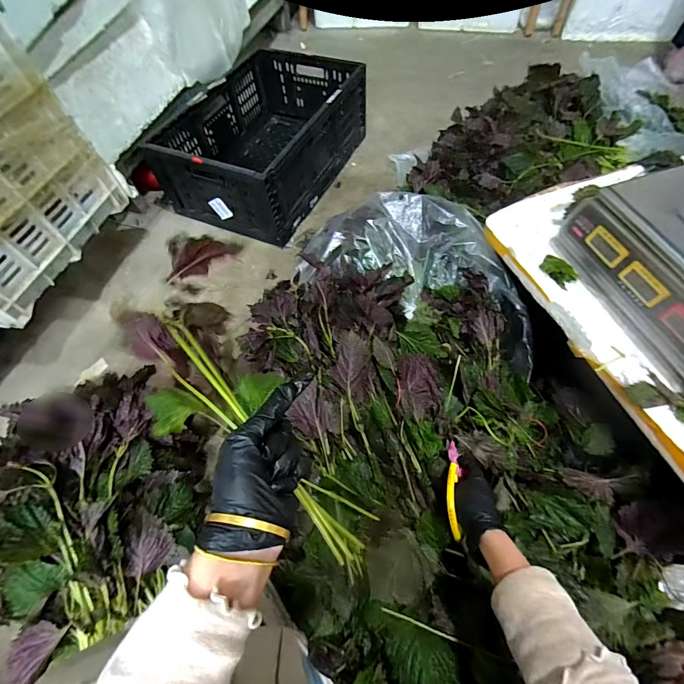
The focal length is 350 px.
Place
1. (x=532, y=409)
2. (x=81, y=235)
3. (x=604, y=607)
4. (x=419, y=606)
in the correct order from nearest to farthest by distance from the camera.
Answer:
(x=419, y=606), (x=604, y=607), (x=532, y=409), (x=81, y=235)

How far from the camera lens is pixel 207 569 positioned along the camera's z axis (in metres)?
0.214

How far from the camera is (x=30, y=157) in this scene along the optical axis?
2.206ft

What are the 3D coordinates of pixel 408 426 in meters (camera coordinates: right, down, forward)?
(0.101, 0.129, 0.531)

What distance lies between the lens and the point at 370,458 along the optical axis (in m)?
0.549

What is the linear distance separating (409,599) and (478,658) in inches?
3.67

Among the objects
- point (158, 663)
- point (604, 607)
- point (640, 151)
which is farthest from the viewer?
point (640, 151)

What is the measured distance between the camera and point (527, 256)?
0.616 m

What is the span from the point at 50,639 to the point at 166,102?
129.3 cm

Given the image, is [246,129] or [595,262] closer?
[595,262]

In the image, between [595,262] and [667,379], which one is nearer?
[667,379]

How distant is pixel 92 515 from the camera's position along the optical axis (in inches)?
19.67

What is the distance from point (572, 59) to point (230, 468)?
1.857 metres

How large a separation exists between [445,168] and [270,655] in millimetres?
1064

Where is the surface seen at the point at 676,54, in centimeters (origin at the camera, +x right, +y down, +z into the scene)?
(130.2, -112.1, 136.6)

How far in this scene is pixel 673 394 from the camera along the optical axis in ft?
1.500

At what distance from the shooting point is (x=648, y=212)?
21.87 inches

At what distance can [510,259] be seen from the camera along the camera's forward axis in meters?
0.611

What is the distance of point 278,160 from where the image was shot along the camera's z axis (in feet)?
2.789

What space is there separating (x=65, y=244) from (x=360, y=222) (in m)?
0.629

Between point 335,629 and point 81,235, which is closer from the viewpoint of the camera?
point 335,629

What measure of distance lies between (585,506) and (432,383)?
27.3cm

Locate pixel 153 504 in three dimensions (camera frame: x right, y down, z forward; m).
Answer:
(-0.307, 0.264, 0.570)
